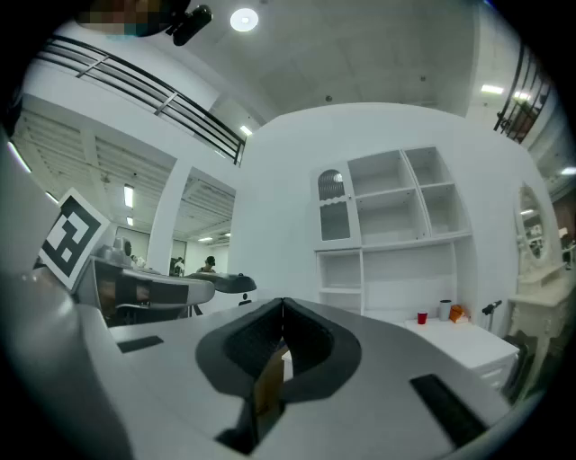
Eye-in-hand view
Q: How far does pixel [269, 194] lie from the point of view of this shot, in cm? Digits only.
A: 159.7
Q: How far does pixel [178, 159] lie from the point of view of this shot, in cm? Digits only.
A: 127.1
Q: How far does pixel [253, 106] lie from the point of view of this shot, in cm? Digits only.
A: 267.0
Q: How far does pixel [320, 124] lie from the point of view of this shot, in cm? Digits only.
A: 145.0
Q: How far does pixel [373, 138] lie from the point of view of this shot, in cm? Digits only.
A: 105.6
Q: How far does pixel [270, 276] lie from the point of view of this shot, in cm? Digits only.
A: 131.7
